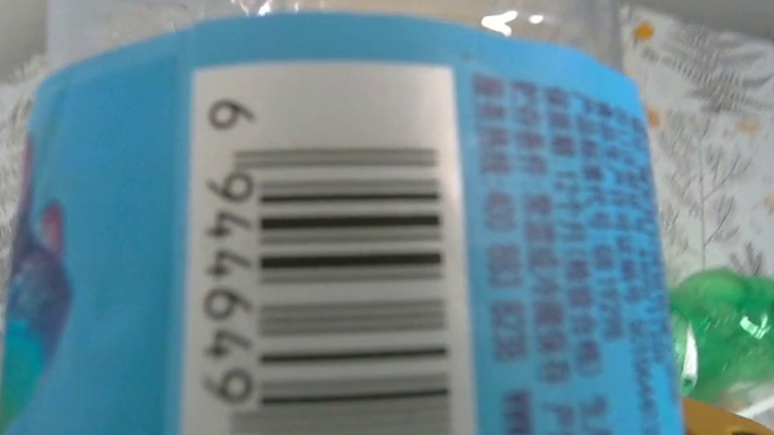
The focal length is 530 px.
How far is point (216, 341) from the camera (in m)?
0.05
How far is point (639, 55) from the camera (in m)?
0.48
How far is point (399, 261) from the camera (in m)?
0.05
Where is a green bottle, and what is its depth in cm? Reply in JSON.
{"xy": [733, 316], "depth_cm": 26.9}
